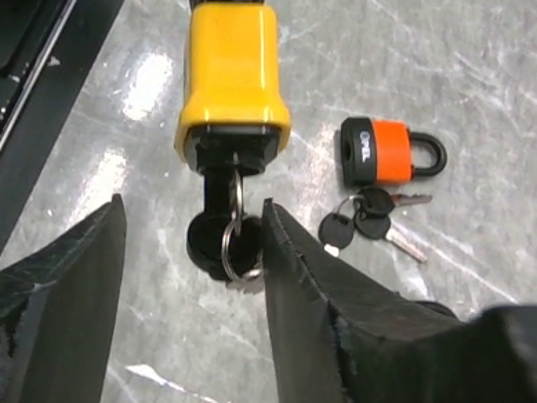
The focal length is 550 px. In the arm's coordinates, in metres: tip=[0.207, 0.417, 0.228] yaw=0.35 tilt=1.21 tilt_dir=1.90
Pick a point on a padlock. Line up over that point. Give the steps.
Padlock: at (373, 146)
Going straight down, the gripper lands at: (191, 218)
Offset right in the picture ~ 0.122 m
Offset up in the picture ~ 0.090 m
Picture right, in the arm's axes = (cos(yaw), sin(yaw)) = (cos(0.35), sin(0.35)) = (0.939, 0.343)
Picture up, in the arm's axes = (-sin(yaw), cos(yaw)) = (-0.343, 0.939)
Move = offset right * picture right + offset up * picture up = 0.122 * (0.939, 0.343) + 0.090 * (-0.343, 0.939) = (0.084, 0.126) m
Goal = tip + move = (0.207, 0.417) + (0.084, 0.126) = (0.291, 0.543) m
Length of the move = sqrt(0.084**2 + 0.126**2) = 0.151 m
Already lined up (within 0.02 m)? 0.151 >= 0.02, so no
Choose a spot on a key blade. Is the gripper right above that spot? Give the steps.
Key blade: at (395, 236)
Going straight down, the gripper lands at: (191, 218)
Offset right in the picture ~ 0.139 m
Offset up in the picture ~ 0.034 m (measured in the arm's xy plane; from this camera angle, the point appears below the landing spot)
Picture right, in the arm's axes = (cos(yaw), sin(yaw)) = (cos(0.35), sin(0.35)) = (0.939, 0.343)
Picture up, in the arm's axes = (-sin(yaw), cos(yaw)) = (-0.343, 0.939)
Move = offset right * picture right + offset up * picture up = 0.139 * (0.939, 0.343) + 0.034 * (-0.343, 0.939) = (0.119, 0.080) m
Goal = tip + move = (0.207, 0.417) + (0.119, 0.080) = (0.326, 0.497) m
Length of the move = sqrt(0.119**2 + 0.080**2) = 0.143 m
Lined up (within 0.02 m)? 0.143 >= 0.02, so no
